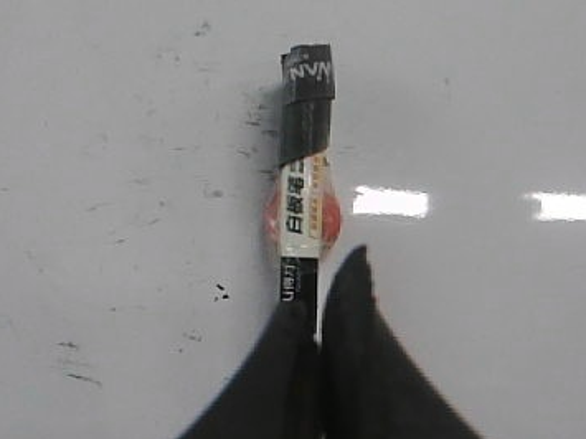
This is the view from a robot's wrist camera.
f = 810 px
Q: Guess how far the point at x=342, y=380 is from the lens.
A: Around 11 cm.
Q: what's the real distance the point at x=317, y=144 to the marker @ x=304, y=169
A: Approximately 1 cm.
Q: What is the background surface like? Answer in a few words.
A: shiny white surface
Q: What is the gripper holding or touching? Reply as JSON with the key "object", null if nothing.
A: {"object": "marker"}
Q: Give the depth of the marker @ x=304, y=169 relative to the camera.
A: The marker @ x=304, y=169 sits about 30 cm away.
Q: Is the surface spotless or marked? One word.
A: Marked
